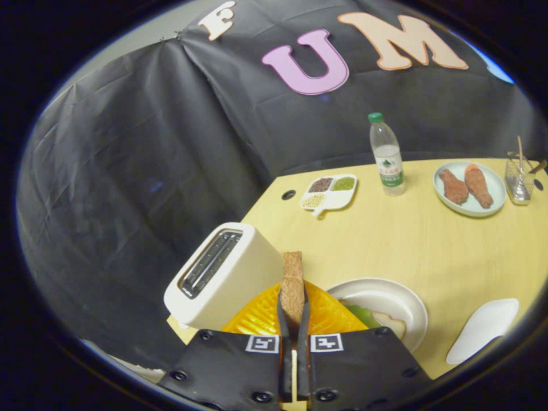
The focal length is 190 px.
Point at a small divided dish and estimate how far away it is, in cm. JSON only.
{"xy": [328, 194], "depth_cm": 52.7}
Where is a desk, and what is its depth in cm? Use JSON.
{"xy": [415, 245], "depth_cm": 30.4}
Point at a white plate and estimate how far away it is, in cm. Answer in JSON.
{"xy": [388, 294], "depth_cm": 24.1}
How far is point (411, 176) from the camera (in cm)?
45.4
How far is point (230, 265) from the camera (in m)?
0.234
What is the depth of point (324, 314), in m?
0.091
